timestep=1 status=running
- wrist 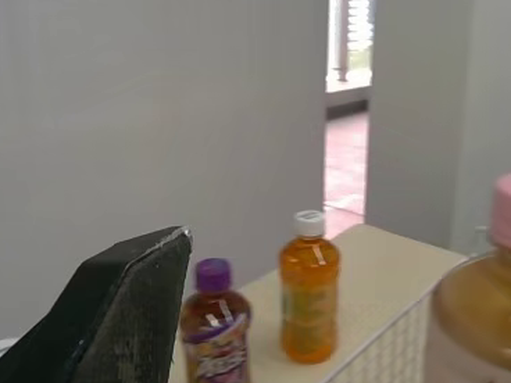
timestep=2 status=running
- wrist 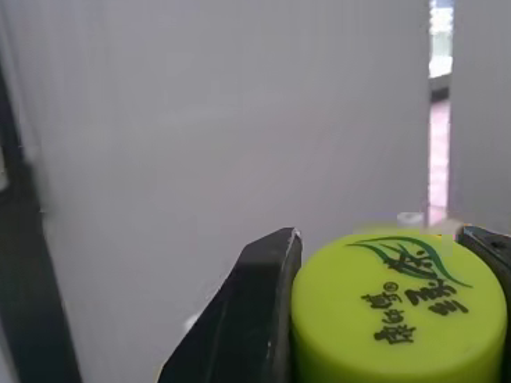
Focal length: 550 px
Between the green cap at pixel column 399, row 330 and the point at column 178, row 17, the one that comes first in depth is the green cap at pixel column 399, row 330.
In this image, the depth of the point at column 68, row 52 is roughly sixty-four centimetres.
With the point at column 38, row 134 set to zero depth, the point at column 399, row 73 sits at twenty-eight centimetres.
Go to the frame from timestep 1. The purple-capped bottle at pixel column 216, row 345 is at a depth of forty-four centimetres.
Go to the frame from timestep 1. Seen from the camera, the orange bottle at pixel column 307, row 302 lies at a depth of fifty-three centimetres.
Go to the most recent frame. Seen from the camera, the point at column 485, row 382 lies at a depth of seven centimetres.
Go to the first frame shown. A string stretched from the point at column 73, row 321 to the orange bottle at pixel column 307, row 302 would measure forty-eight centimetres.
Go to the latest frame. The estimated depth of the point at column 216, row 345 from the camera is seven centimetres.
